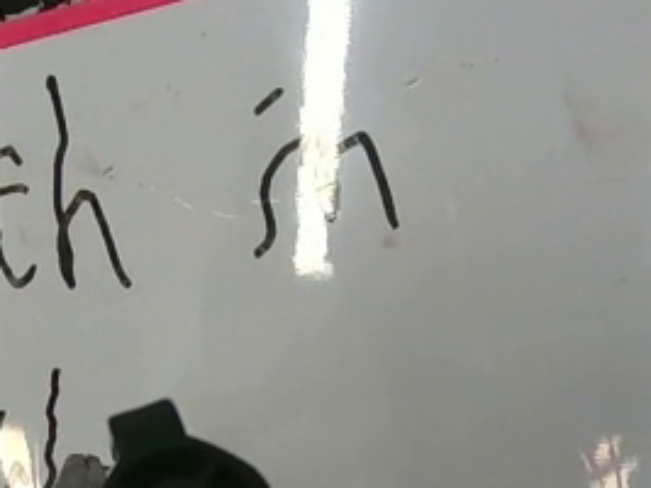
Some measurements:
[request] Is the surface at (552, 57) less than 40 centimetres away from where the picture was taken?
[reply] Yes.
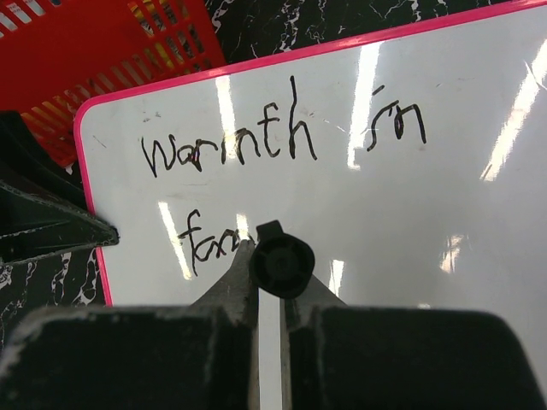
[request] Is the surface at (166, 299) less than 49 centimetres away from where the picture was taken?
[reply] Yes.
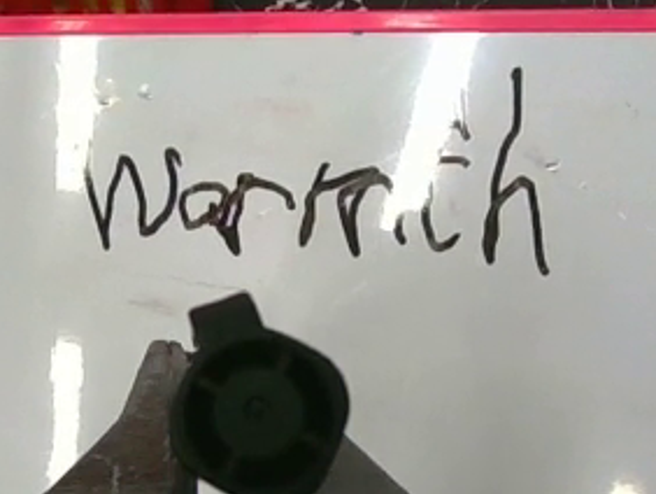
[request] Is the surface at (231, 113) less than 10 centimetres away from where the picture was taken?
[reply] No.
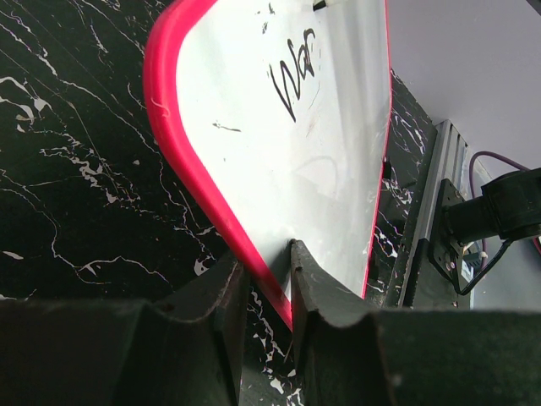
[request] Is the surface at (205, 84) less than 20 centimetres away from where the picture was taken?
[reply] Yes.
